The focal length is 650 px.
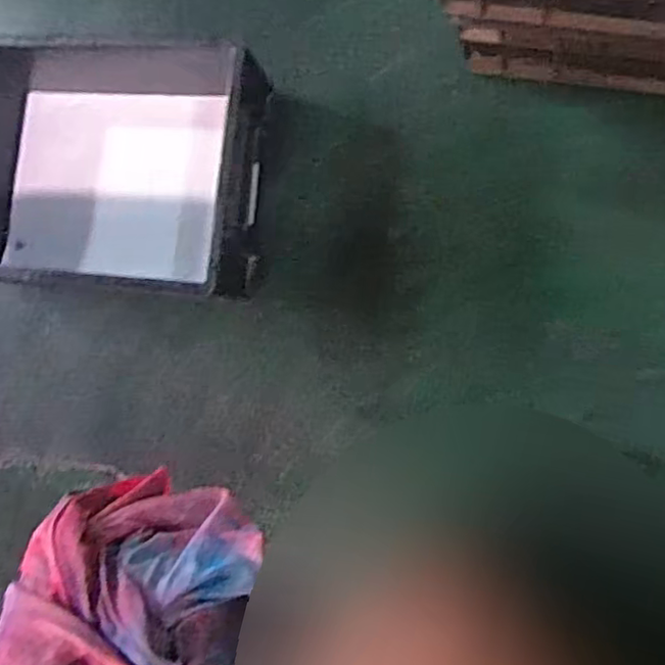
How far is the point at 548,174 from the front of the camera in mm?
667

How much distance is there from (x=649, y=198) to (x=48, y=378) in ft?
2.252

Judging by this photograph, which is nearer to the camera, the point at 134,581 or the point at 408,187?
the point at 134,581

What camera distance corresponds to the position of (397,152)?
676mm

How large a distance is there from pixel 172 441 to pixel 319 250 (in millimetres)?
264

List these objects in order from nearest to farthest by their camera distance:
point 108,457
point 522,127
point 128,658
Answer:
point 128,658
point 522,127
point 108,457

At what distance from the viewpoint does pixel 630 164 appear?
2.121 feet

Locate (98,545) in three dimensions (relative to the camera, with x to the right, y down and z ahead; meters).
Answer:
(-0.143, 0.130, 0.410)

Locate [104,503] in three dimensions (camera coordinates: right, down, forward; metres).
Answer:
(-0.150, 0.112, 0.442)

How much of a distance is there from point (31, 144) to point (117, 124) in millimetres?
109

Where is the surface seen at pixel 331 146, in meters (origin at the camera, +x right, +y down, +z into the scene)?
(-0.001, -0.199, 0.686)

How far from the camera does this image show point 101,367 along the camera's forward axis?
0.748 meters

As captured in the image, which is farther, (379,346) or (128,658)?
(379,346)

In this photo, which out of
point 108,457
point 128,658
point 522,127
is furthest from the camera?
point 108,457

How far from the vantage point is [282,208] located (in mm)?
695

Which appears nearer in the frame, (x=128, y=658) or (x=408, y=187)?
(x=128, y=658)

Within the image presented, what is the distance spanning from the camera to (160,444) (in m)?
0.727

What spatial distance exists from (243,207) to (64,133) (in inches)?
10.57

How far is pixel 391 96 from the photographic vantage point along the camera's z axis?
2.224ft

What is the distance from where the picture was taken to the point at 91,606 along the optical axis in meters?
0.387

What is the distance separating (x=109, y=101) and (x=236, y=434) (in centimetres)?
40.3

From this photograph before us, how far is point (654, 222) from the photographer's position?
0.647m

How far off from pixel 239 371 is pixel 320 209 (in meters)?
0.194
